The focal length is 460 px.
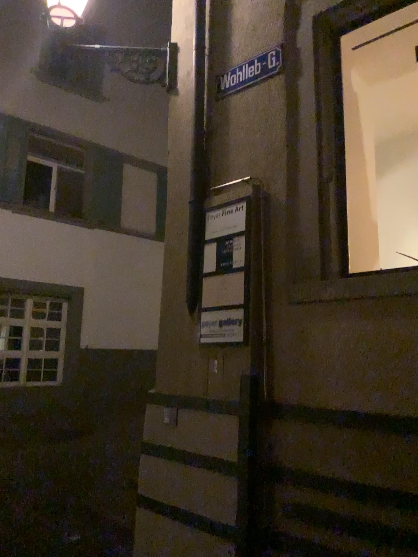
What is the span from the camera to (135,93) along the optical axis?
12.9 ft

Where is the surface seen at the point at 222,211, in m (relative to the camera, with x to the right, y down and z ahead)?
(0.10, -0.43, 3.25)

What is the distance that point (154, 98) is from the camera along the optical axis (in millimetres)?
3926

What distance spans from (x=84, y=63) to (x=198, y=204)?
1631 millimetres

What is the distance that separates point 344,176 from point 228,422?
1802 millimetres

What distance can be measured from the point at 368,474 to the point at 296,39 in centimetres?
277

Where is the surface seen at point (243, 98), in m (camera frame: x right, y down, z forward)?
(0.26, -1.27, 3.38)

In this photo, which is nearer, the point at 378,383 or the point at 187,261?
the point at 378,383

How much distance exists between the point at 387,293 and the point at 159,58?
2.81m

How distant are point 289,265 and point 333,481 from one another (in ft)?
4.09

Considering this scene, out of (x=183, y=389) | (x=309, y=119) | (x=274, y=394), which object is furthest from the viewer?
(x=183, y=389)

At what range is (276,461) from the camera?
8.93ft

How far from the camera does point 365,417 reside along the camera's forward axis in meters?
2.43

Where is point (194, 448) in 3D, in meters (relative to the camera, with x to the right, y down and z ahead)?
(-0.09, 1.15, 3.04)

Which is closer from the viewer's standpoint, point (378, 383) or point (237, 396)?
point (378, 383)

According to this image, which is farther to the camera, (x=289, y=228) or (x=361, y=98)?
(x=361, y=98)

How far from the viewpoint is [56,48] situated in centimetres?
396

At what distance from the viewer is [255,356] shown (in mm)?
2855

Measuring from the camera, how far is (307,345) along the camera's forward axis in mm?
2746

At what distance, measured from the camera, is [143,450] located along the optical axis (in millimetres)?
3400

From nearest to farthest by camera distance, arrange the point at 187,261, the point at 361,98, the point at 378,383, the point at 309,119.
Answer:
1. the point at 378,383
2. the point at 309,119
3. the point at 187,261
4. the point at 361,98

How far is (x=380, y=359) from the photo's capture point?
2463mm

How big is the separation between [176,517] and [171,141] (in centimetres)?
275
